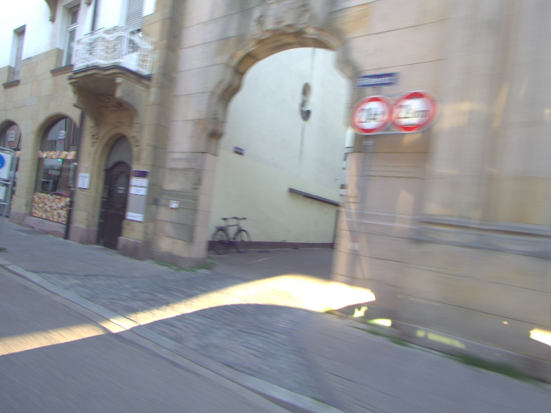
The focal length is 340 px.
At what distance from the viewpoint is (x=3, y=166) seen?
7.42 meters

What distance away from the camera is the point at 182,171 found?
26.0ft

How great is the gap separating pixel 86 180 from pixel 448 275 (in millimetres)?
9149

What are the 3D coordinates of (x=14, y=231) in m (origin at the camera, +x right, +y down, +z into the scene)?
(-8.25, 0.77, 10.39)

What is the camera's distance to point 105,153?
937 centimetres

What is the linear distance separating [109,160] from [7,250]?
3330 mm

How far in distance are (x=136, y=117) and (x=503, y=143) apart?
739cm

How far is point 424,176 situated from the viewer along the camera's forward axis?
513cm

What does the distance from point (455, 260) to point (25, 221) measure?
42.2 feet

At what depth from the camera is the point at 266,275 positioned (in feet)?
25.5

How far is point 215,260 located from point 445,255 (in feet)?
18.9

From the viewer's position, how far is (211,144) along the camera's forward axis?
25.1 ft

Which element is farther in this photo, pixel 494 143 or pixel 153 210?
pixel 153 210

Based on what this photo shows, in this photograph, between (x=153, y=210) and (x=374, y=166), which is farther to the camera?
(x=153, y=210)

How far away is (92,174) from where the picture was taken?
366 inches

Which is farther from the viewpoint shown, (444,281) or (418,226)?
(418,226)

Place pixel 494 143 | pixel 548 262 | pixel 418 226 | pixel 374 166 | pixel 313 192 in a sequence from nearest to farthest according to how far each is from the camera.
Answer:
pixel 548 262 → pixel 494 143 → pixel 418 226 → pixel 374 166 → pixel 313 192

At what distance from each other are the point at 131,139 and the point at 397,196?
21.2 feet

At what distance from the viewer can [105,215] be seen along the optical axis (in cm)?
925

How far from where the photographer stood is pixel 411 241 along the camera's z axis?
506cm

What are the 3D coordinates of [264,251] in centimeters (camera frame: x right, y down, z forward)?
(-38, 155, 1224)

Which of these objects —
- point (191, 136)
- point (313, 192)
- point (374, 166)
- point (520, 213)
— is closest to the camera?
point (520, 213)

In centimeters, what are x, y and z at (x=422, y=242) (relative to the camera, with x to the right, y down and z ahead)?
(191, 46, 449)
